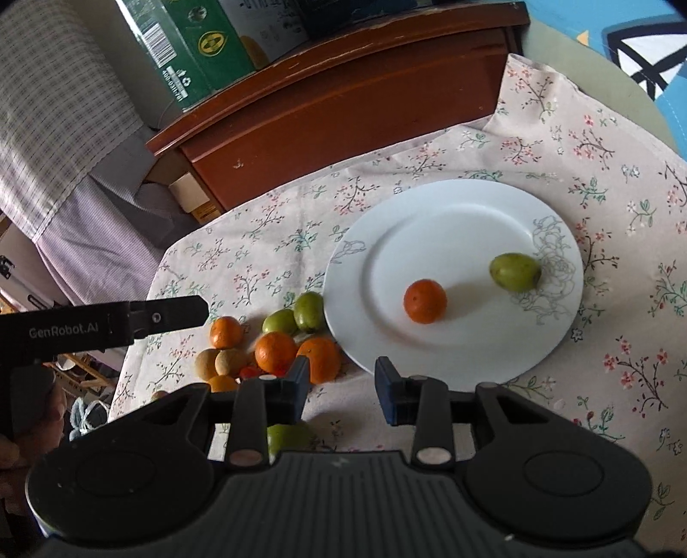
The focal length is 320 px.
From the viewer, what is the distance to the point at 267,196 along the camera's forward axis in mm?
418

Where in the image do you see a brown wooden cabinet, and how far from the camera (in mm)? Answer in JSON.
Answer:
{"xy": [343, 102], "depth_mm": 324}

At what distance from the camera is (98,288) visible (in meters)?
0.546

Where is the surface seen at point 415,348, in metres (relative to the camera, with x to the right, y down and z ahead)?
(0.051, 0.040, 0.205)

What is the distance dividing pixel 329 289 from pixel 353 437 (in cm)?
11.8

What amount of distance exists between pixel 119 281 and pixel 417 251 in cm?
60.6

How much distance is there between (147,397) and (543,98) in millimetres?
534

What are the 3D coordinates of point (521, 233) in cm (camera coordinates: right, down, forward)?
(14.8, -4.5, 22.6)

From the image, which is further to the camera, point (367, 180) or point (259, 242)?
point (259, 242)

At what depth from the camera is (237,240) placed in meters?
0.398

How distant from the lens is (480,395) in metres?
0.079

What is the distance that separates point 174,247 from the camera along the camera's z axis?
1.483ft

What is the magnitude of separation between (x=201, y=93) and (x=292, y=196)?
0.177 metres

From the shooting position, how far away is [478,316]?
20.3 cm

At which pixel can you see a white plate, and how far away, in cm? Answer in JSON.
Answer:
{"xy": [464, 206], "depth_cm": 26.9}

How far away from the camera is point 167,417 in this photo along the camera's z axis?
7.3 centimetres

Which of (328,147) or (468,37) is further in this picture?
(328,147)

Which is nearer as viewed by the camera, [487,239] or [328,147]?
[487,239]

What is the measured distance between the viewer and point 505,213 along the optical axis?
0.242 m
